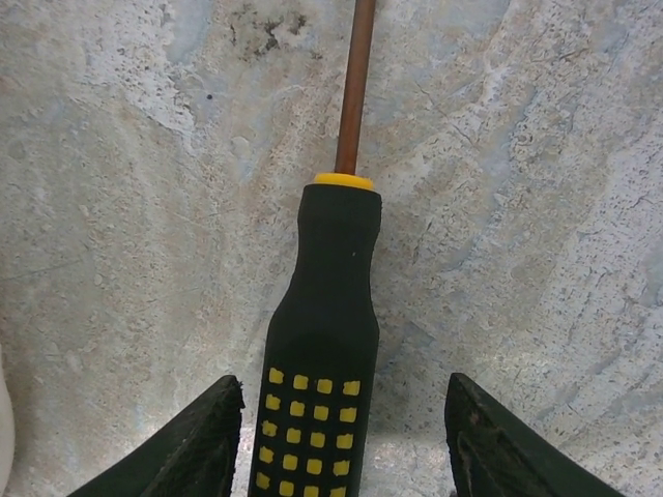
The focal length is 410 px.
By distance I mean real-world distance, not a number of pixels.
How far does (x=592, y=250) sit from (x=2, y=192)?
0.519 feet

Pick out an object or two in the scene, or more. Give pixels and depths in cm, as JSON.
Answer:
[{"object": "screwdriver", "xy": [323, 342], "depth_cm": 8.4}]

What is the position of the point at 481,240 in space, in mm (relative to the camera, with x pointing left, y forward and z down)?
(-37, 102, -2)

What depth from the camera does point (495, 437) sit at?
0.07 metres

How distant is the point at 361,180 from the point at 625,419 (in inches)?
3.57

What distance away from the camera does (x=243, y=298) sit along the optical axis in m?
0.11

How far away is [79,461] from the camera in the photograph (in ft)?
0.38

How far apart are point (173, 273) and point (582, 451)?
117 millimetres

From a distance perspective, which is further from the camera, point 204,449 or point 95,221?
point 95,221

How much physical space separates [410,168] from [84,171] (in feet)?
0.29

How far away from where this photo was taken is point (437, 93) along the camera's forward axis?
100mm

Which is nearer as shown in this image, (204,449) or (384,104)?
(204,449)

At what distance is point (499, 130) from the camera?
10.0cm

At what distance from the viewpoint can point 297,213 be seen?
95 mm

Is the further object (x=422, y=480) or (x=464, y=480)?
(x=422, y=480)

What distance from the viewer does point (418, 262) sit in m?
0.10

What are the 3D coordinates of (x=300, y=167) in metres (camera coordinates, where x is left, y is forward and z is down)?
(0.009, 0.105, -0.021)

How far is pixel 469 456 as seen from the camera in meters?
0.08
